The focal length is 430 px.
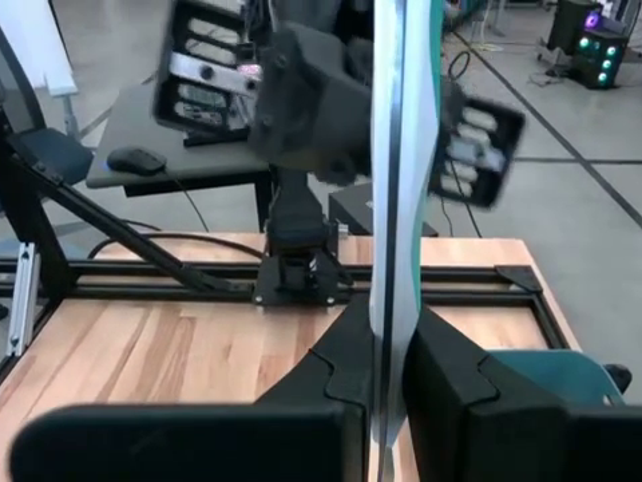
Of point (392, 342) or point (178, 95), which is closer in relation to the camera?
point (392, 342)

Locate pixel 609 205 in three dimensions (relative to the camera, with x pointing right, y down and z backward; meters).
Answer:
(1.764, -0.217, -2.549)

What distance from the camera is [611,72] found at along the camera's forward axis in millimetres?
4257

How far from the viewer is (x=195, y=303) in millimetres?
681

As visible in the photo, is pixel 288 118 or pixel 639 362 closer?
pixel 288 118

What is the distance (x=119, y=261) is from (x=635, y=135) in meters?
4.051

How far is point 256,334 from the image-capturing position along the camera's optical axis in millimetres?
628

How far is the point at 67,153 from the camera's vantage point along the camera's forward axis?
1.843 metres

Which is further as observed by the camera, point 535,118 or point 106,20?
point 106,20

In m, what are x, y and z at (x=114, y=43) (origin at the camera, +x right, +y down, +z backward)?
(-2.085, -1.998, -4.504)

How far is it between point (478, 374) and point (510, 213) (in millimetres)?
2661

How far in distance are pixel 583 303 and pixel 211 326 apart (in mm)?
1834

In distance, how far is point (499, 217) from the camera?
96.19 inches

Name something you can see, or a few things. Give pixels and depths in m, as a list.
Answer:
- thin utensil (392,174): 0.075 m

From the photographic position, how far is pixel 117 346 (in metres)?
0.614

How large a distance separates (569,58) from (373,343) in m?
5.597

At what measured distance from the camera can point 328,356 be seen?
0.237ft

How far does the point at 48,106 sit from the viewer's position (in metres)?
2.087
